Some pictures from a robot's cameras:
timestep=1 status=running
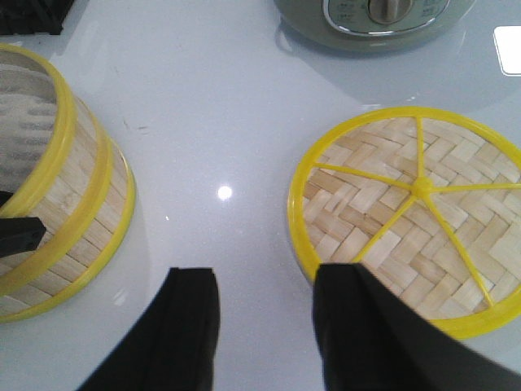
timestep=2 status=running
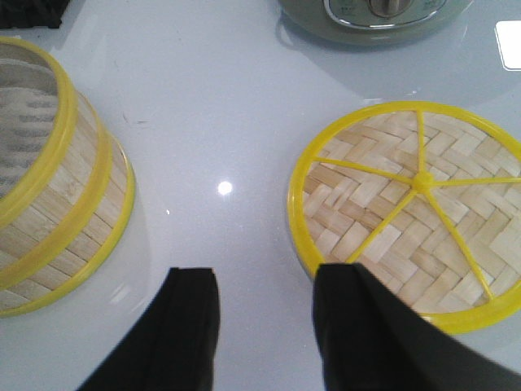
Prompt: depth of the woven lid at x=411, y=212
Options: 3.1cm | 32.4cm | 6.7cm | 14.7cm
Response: 32.4cm

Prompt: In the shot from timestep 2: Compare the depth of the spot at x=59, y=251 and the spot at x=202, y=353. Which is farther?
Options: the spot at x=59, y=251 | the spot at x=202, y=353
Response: the spot at x=59, y=251

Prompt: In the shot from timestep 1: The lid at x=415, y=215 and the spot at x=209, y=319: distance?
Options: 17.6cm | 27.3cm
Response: 27.3cm

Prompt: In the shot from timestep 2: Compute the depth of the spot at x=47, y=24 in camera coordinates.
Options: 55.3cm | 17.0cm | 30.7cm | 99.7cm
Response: 55.3cm

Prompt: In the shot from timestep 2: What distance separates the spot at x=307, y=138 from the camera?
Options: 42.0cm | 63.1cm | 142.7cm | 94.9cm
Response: 42.0cm

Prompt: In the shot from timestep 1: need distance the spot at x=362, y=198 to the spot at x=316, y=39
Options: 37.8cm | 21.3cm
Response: 21.3cm

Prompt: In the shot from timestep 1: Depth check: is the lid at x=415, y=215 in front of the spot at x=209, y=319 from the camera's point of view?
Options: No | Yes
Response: No

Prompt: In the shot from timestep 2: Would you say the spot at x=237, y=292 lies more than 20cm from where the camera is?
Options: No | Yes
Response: Yes

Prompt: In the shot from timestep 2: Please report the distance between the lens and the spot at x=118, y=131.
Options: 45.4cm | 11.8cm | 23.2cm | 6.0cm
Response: 45.4cm

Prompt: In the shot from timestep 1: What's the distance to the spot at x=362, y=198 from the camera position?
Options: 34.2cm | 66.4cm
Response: 34.2cm

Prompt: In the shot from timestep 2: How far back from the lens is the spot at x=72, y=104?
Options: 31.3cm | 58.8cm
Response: 31.3cm

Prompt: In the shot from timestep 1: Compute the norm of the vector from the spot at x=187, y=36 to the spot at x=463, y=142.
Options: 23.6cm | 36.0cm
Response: 36.0cm

